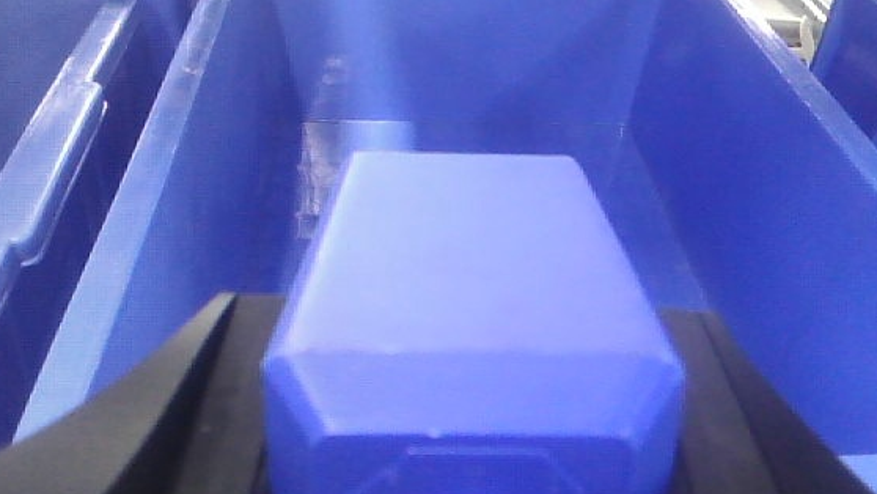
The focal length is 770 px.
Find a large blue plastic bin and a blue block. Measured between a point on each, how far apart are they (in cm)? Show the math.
Large blue plastic bin: pixel (609, 51), depth ≈ 65.2 cm
Blue block: pixel (469, 365), depth ≈ 7.3 cm
Offset in the image plane ≈ 19.2 cm
Depth offset = 65.2 - 7.3 = 57.9 cm
Distance = sqrt(offset in the image plane^2 + depth offset^2) = sqrt(19.2^2 + 57.9^2) = 61.0 cm
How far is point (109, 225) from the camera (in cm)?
31.2
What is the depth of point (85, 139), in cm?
38.1
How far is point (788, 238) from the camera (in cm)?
43.3
